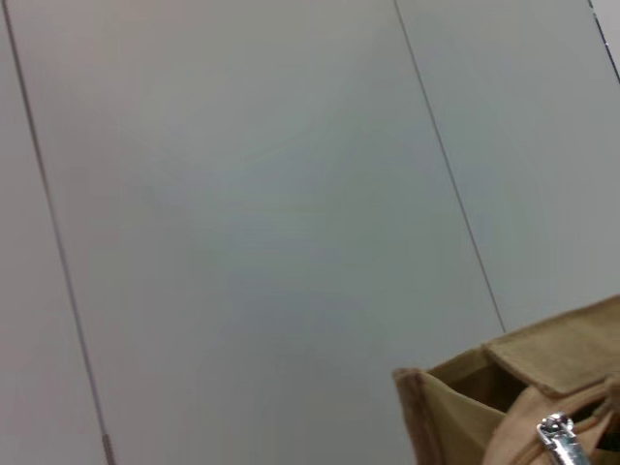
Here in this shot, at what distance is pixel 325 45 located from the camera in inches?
22.63

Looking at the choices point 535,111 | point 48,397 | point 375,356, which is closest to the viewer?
point 48,397

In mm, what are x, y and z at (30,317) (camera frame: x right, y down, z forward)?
(-187, 56, 408)

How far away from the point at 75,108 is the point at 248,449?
0.963 ft

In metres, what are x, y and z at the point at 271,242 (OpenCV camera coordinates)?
(-0.027, 0.007, 0.503)

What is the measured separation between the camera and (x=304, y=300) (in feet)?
1.659

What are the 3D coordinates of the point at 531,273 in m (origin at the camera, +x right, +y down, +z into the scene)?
(0.245, 0.042, 0.639)

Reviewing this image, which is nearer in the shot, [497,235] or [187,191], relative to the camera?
[187,191]

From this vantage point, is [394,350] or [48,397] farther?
[394,350]

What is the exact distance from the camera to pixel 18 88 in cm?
43.8

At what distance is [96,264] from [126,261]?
0.021 meters

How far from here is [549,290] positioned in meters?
0.647

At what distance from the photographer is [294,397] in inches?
18.98

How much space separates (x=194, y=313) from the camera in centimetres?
46.0

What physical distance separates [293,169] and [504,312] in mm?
268

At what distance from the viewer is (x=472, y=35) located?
67.6 centimetres

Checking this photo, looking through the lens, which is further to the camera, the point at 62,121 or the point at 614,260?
the point at 614,260

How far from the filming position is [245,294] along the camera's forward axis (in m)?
0.483

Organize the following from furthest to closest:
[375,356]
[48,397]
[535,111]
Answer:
[535,111] > [375,356] > [48,397]

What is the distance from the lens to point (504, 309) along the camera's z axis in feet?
1.999

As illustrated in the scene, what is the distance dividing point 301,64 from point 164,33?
0.129m

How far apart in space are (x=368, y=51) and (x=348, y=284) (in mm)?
241

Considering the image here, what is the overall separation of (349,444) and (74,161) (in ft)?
1.035
